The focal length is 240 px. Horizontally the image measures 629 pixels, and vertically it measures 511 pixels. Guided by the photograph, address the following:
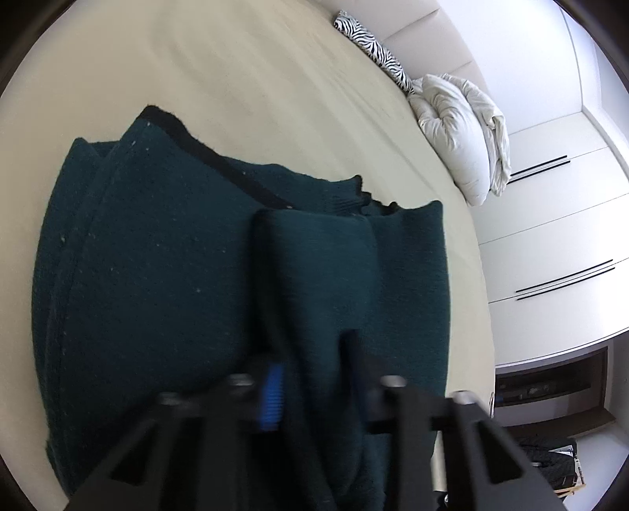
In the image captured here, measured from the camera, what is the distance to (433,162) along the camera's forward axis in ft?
2.441

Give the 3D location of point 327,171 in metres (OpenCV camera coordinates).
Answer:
(0.013, -0.098, 0.223)

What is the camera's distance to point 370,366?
0.090 meters

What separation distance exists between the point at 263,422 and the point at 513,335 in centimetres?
206.7

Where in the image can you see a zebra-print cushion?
(370,43)

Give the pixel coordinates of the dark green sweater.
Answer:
(157, 275)

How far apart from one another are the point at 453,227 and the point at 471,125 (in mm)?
601

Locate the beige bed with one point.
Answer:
[255, 90]

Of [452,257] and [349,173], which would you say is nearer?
[349,173]

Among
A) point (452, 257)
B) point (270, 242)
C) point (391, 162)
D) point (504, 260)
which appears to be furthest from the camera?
point (504, 260)

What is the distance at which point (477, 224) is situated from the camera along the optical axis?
1713 mm

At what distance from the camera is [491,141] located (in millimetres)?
806

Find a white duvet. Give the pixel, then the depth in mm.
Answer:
(464, 134), 767 mm

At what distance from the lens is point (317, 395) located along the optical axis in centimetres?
10.4

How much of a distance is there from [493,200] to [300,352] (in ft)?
7.443

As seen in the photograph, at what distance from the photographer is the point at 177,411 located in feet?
0.200

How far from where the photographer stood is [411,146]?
565 millimetres

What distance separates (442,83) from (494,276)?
148.6 centimetres

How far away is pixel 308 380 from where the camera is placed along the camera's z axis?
0.105 m

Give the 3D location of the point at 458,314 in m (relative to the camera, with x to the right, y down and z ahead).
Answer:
(0.317, 0.092, 0.461)

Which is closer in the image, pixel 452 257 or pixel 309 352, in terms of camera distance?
pixel 309 352
